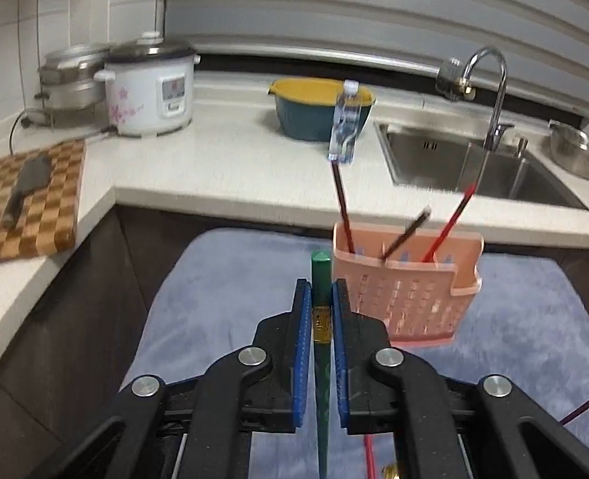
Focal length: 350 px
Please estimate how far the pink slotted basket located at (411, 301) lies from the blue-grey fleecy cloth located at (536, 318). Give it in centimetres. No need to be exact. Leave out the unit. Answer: 26
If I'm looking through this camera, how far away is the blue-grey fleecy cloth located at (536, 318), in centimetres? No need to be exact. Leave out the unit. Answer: 45
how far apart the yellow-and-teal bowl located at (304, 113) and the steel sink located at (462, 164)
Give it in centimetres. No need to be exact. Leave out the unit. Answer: 59
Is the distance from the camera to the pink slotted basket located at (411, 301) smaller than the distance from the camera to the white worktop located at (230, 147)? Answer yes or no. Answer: yes
